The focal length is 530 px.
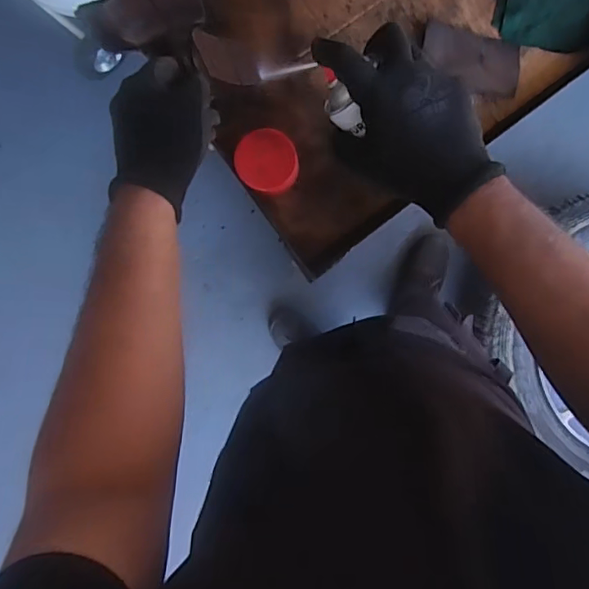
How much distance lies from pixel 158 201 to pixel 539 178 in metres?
1.517

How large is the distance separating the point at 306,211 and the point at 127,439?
315 millimetres

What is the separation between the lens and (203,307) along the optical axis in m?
1.405

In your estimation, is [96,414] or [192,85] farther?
[192,85]

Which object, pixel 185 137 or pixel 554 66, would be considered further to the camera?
pixel 554 66

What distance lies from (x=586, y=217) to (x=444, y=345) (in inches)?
29.08

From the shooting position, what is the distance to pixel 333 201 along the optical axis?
58.9cm

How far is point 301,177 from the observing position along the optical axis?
58.1 centimetres

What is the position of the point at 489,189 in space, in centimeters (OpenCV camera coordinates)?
(13.7, -7.5, 35.0)

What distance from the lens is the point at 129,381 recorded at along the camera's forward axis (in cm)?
37.3

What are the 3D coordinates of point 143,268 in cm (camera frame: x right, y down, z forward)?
(-10.7, -2.2, 39.3)

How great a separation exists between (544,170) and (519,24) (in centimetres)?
115.8

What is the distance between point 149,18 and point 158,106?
16.8 centimetres

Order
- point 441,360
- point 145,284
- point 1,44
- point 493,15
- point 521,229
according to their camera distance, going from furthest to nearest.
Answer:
point 1,44 → point 493,15 → point 441,360 → point 145,284 → point 521,229

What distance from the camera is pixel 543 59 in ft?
1.856

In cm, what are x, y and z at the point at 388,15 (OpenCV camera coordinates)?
(10.9, -32.8, 57.5)

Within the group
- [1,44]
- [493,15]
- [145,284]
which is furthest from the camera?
[1,44]

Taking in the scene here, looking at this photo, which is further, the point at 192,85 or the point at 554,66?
the point at 554,66

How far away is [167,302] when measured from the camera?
406 millimetres

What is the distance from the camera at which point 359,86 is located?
1.201ft

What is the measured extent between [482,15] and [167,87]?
0.389 meters

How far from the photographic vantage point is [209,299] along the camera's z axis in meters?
1.406

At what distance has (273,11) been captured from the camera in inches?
22.75
